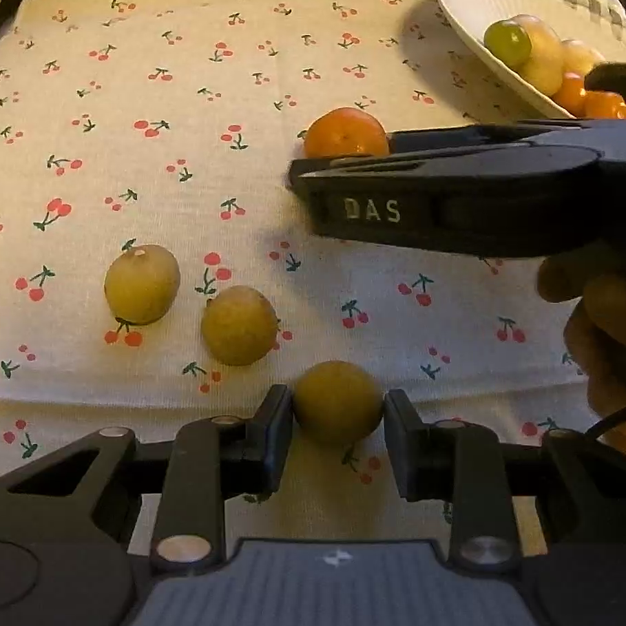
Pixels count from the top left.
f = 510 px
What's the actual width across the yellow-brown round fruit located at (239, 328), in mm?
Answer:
25 mm
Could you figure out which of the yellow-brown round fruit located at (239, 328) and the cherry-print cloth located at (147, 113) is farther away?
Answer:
The cherry-print cloth
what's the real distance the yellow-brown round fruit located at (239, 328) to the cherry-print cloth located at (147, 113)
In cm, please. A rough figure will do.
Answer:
14 cm
